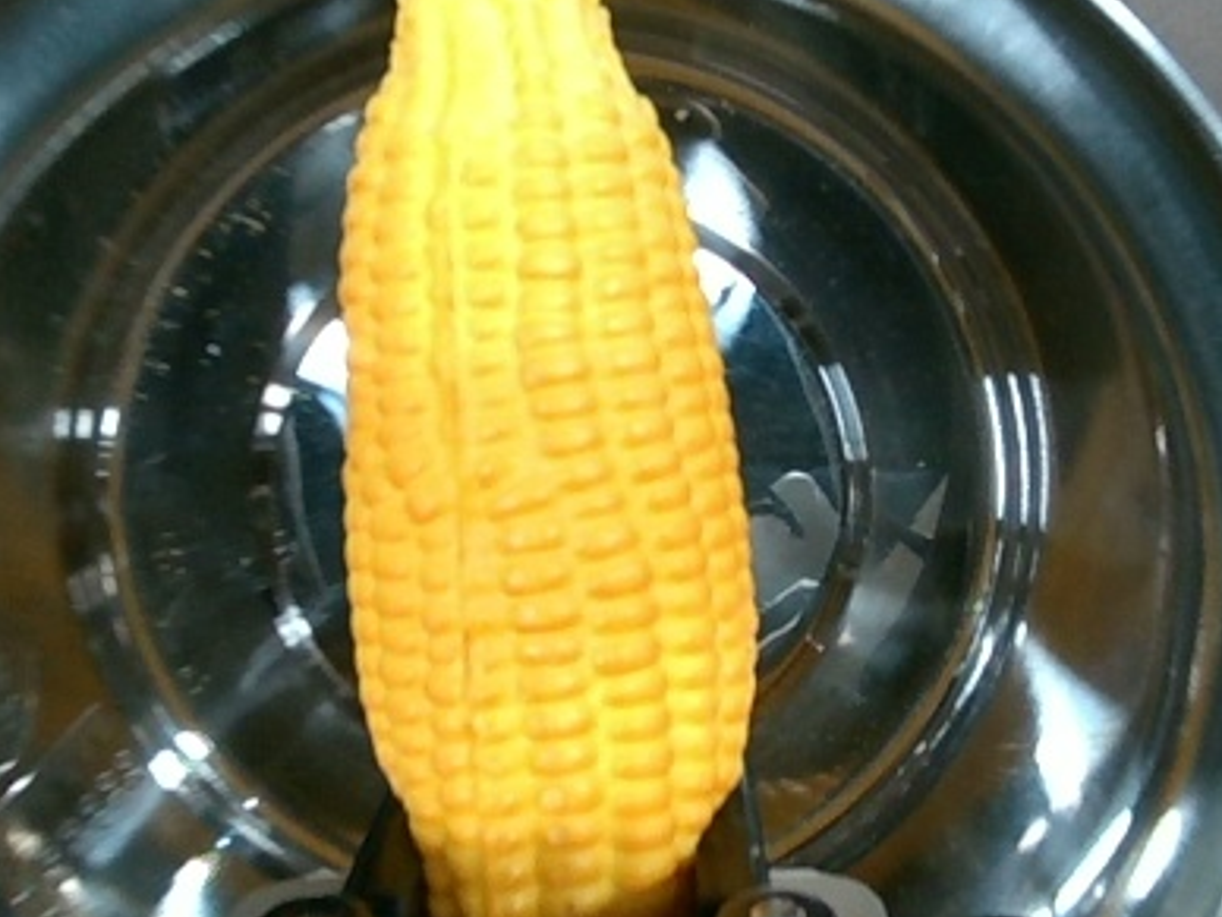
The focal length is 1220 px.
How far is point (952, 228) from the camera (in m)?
0.244
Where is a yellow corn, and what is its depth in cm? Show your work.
Pixel: (546, 518)
Edge pixels: (348, 488), (734, 456)
Size in the image = √((734 - 348)² + (488 - 456)²) = 387 px
True size ≈ 4.2 cm
Distance = focal length × true size / size in the image = 1220 × 4.2 / 387 = 13.2 cm
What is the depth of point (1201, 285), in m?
0.174
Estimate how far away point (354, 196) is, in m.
0.133
